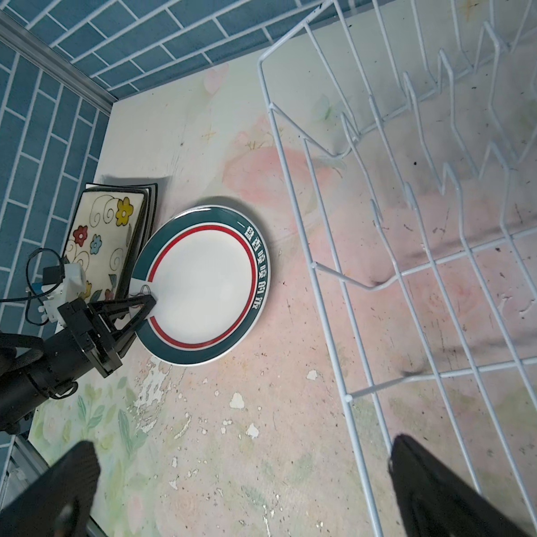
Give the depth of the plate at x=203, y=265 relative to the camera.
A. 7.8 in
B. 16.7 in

B

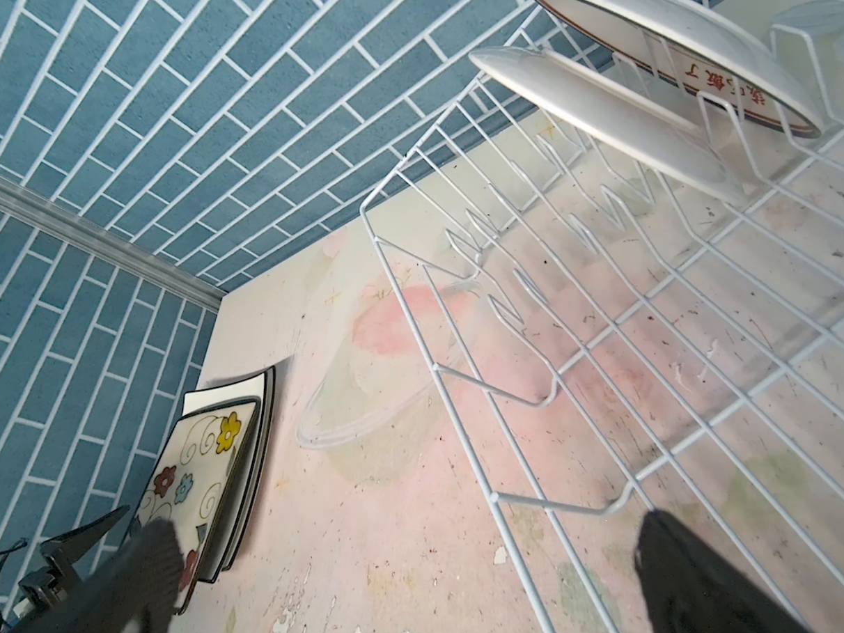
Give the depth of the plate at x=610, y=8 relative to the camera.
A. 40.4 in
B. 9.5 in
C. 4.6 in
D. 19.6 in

B

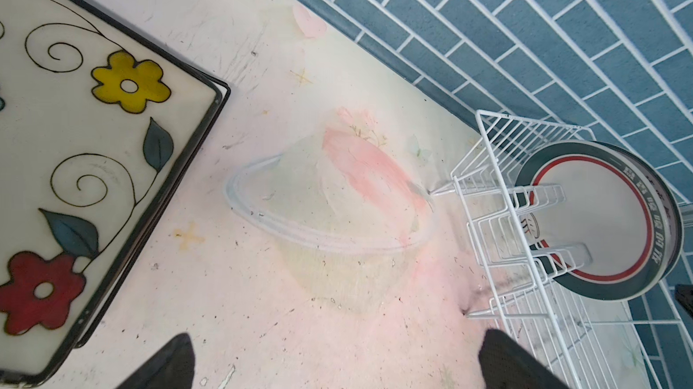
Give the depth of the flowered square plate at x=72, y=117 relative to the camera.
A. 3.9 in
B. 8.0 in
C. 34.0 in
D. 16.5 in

B

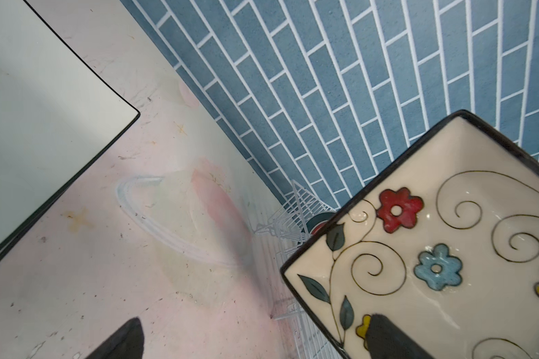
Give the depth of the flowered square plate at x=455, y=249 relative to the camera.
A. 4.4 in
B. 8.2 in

B

